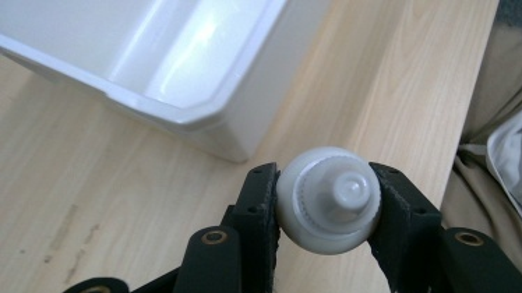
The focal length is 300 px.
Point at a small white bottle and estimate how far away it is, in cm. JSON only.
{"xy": [327, 200], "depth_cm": 7.9}
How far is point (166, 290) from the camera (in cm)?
6.6
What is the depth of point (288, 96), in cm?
27.5
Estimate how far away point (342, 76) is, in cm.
27.9
